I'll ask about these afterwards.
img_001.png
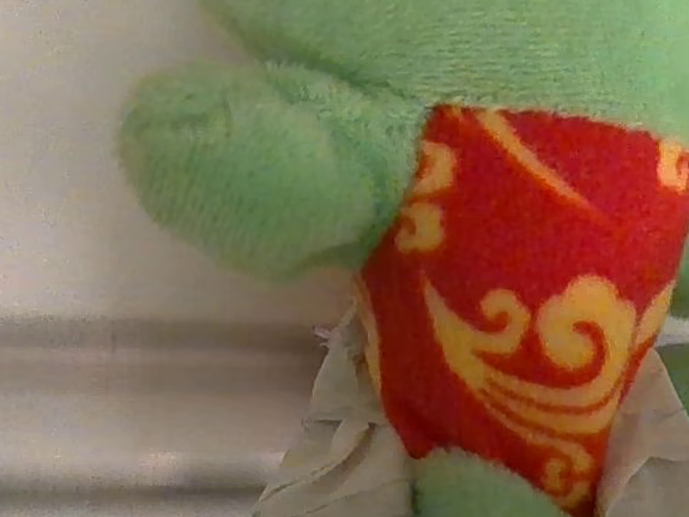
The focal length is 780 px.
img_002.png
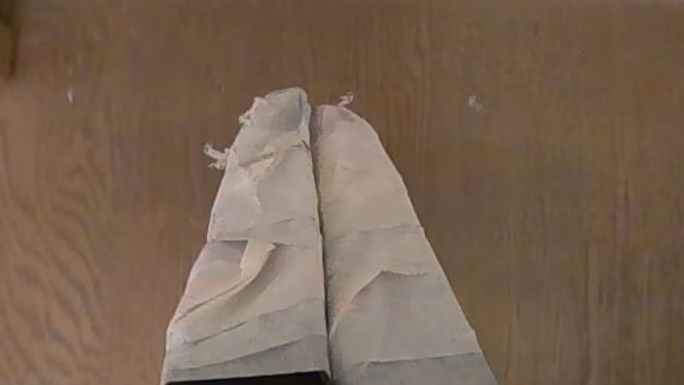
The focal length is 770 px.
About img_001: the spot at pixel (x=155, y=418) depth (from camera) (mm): 172
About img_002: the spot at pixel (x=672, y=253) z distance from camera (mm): 701
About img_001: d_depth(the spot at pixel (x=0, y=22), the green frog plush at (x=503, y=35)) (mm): 69
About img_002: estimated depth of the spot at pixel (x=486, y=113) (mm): 698
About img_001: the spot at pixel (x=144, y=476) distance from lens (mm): 171
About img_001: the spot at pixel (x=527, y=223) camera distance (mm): 94
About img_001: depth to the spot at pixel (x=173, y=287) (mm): 172
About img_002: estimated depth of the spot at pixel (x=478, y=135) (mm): 694
